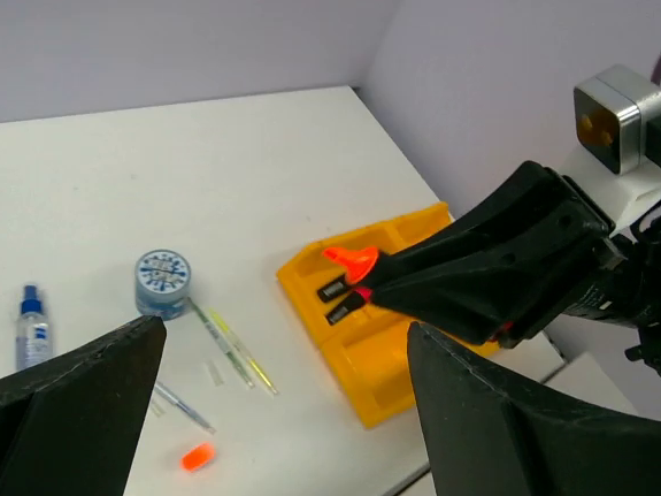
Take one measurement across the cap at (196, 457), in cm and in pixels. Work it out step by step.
Physical size ≈ 3.8 cm
Edge pixels: (183, 467), (213, 447)
Apparent size = √((213 - 183)² + (467 - 447)²) = 36 px
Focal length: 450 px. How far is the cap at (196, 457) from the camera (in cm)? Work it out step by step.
Depth = focal length × physical size / apparent size = 450 × 3.8 / 36 = 47.5 cm
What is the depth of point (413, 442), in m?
0.594
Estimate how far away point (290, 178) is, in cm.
77.9
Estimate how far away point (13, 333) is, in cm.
51.1
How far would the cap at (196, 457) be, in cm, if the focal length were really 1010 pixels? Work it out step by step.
Depth = focal length × physical size / apparent size = 1010 × 3.8 / 36 = 106.6 cm
